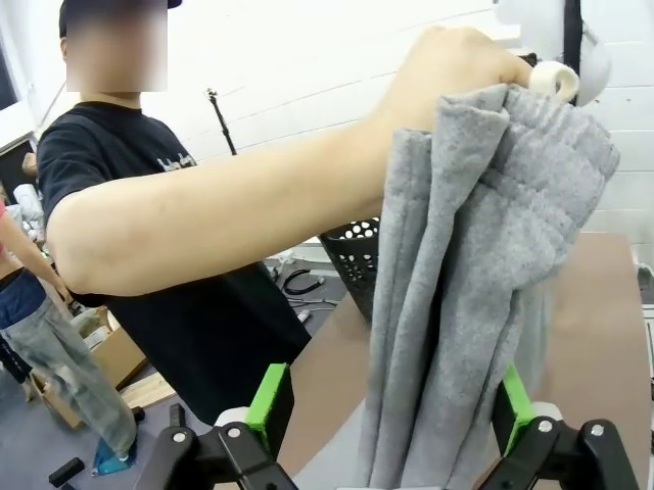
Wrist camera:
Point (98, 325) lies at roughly 269.4 centimetres from the camera.
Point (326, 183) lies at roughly 20.1 centimetres from the camera.
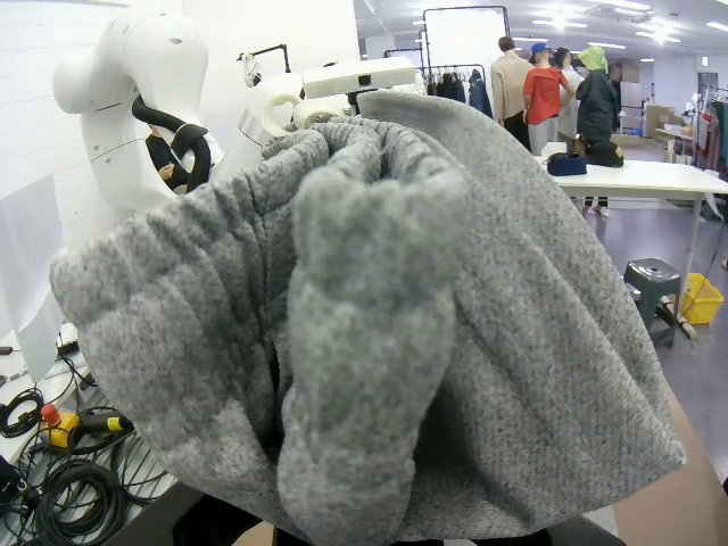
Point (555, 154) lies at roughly 164.1 centimetres from the camera.
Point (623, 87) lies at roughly 516.7 centimetres from the camera.
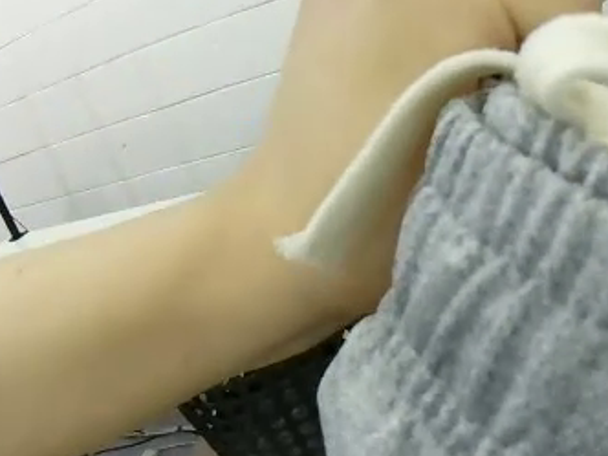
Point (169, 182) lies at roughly 209.8 centimetres from the camera.
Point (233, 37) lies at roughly 180.5 centimetres from the camera.
